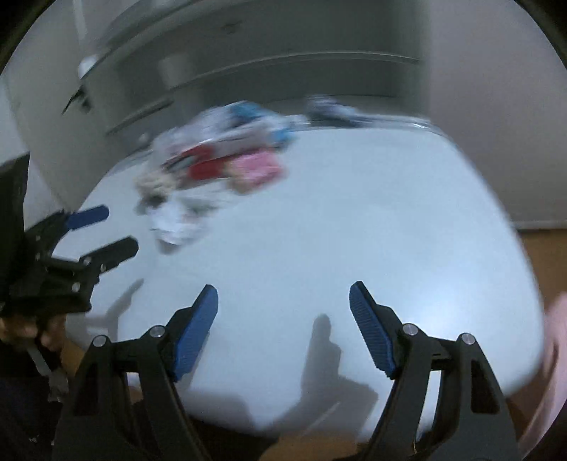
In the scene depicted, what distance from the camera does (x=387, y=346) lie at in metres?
0.065

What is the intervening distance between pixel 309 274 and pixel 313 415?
0.103 metres

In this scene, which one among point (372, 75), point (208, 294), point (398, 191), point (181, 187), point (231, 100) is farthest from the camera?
point (231, 100)

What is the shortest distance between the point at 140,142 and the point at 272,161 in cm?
43.8

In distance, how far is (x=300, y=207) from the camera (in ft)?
0.687

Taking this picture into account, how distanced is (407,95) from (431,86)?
6.95 inches

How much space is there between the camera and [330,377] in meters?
0.111

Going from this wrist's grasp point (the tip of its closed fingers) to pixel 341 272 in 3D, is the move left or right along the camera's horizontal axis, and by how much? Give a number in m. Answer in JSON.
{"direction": "right", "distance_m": 0.041}

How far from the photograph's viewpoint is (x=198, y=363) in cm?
12.8

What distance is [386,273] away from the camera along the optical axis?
0.150 metres

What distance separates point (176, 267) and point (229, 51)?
0.488 metres

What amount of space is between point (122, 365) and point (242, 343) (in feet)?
0.302

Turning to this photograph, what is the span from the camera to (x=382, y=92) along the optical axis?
1.333ft

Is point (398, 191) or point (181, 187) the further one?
point (181, 187)

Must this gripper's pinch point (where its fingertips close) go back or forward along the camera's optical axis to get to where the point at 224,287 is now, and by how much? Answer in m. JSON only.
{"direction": "forward", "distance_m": 0.037}

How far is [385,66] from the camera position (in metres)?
0.354

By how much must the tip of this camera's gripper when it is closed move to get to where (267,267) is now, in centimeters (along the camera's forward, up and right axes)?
(4.3, 0.9, -1.4)

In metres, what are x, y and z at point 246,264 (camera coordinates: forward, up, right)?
(0.178, -0.026, -0.031)

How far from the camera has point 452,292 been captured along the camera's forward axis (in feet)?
0.415

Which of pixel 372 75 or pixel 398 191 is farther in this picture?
pixel 372 75

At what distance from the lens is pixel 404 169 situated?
222 millimetres

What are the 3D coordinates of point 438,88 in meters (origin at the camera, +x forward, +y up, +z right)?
(0.376, 0.388, 0.412)

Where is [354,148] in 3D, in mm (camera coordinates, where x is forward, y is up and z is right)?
(264, 113, 93)

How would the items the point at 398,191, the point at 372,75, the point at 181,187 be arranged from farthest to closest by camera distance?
the point at 372,75 > the point at 181,187 > the point at 398,191

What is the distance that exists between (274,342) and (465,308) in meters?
0.145

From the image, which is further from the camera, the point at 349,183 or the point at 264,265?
the point at 349,183

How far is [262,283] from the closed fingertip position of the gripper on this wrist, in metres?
0.039
